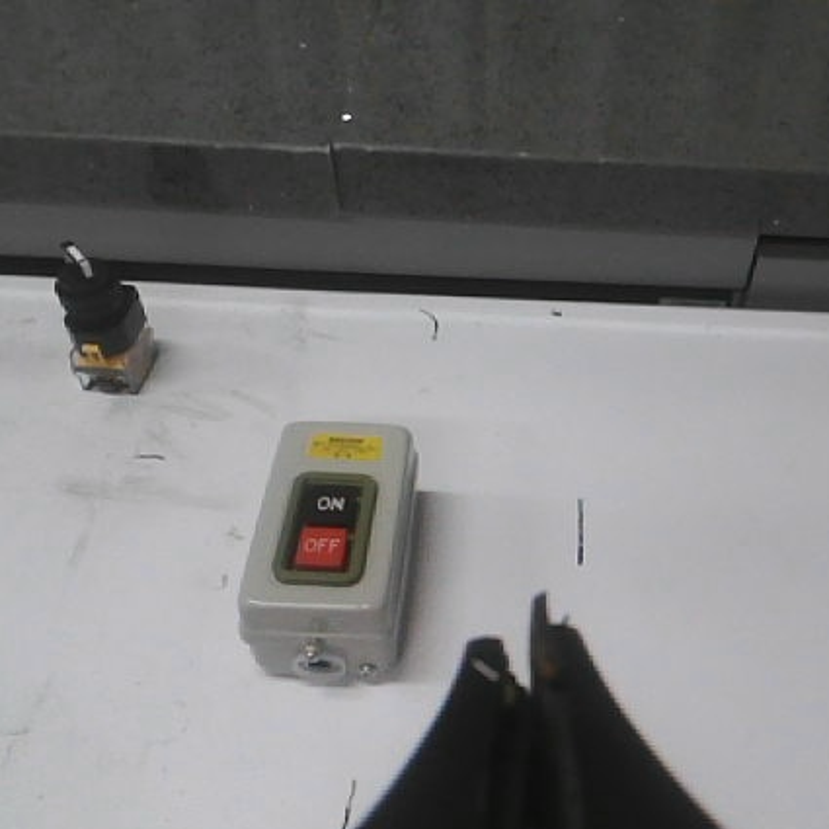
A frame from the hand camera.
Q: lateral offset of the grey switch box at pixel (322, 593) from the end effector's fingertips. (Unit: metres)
For the grey switch box at pixel (322, 593): 0.072 m to the left.
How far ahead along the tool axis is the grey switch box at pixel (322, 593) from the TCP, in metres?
Still 0.208 m.
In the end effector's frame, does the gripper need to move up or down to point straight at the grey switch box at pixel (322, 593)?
In gripper coordinates, the vertical direction toward the grey switch box at pixel (322, 593) is down.
